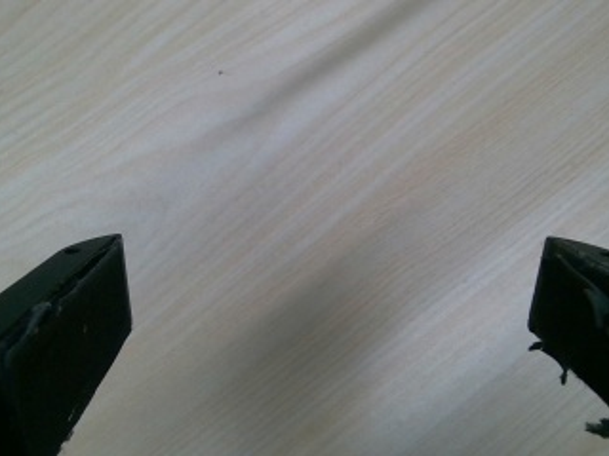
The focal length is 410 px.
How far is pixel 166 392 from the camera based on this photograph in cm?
14.9

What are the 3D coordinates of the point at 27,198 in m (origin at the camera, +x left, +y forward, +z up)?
(0.110, 0.158, 0.012)

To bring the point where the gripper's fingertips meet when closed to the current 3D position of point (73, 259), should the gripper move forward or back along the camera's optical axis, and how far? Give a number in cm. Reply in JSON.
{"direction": "back", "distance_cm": 3.8}

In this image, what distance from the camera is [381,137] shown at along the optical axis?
166 millimetres

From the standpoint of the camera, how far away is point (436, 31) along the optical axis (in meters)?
0.175

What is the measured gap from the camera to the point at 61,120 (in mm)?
164

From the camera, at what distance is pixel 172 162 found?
162 mm

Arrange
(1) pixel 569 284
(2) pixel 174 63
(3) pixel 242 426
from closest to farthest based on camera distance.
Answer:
(1) pixel 569 284, (3) pixel 242 426, (2) pixel 174 63

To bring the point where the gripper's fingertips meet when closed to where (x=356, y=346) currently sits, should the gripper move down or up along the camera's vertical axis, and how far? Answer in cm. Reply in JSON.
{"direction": "down", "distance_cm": 3.8}

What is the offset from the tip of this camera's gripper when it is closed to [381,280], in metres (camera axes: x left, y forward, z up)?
(-0.023, 0.045, -0.013)

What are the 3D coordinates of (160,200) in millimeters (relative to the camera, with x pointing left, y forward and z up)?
(56, 160, 11)

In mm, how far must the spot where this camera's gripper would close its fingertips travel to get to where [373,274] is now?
51

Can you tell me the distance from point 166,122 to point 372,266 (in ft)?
0.329

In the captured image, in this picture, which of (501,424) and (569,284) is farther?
(501,424)

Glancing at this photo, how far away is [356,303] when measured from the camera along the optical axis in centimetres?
15.6

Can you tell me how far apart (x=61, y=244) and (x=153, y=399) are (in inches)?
2.73

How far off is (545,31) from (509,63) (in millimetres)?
22

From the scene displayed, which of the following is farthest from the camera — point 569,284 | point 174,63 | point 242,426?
point 174,63

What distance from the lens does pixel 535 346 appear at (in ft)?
0.504

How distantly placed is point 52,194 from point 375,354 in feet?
0.459

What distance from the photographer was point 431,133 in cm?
16.7

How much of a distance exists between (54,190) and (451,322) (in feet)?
0.533

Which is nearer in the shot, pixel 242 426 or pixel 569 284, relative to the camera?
pixel 569 284

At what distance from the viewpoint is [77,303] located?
6.9 centimetres

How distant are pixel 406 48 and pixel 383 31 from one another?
0.040 ft

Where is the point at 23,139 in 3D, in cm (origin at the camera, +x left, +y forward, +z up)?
(11.4, 16.2, 3.6)

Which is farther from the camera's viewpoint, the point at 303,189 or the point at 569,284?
the point at 303,189
